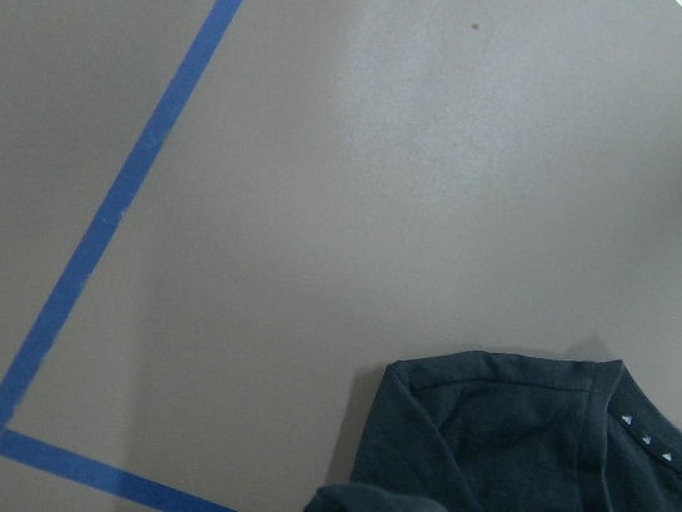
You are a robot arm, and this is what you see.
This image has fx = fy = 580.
Need the farther of the surface at [373, 178] and the surface at [640, 451] from the camera. Use a full sentence.
Of the surface at [373, 178] and the surface at [640, 451], the more remote from the camera is the surface at [640, 451].

Tell me how far into the scene the surface at [138, 129] sits, measured from the camera. Use a full sentence.
Seen from the camera, the surface at [138, 129] lies at a depth of 25.5 cm.

Quick one: depth of the surface at [413, 94]? Use a full sentence.
The estimated depth of the surface at [413, 94] from the camera is 31.1 cm.

If I'm looking through this camera, how far away is the surface at [562, 220]? Use a full sentence.
The distance between the lens and the surface at [562, 220] is 34.3 cm.

What's the camera's distance to the surface at [527, 313]? Use a full sentence.
Judging by eye, the surface at [527, 313] is 32.8 cm from the camera.

distance from camera to the surface at [488, 323]? Use a full sentence.
Judging by eye, the surface at [488, 323] is 31.7 cm from the camera.

